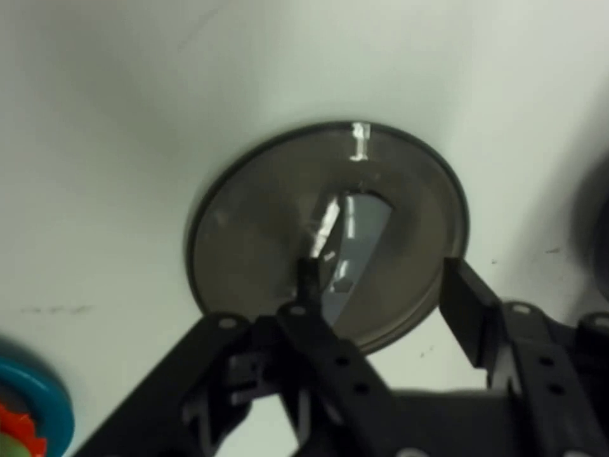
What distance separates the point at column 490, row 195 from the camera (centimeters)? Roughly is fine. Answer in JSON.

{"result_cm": 19}

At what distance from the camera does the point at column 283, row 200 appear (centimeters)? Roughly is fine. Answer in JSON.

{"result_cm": 17}

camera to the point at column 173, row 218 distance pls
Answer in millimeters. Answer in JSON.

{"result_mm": 167}

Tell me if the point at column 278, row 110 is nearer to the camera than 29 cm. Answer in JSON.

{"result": true}

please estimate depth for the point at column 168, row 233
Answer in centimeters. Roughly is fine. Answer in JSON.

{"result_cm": 17}

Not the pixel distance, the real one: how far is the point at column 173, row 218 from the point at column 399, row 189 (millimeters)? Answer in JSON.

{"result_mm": 84}

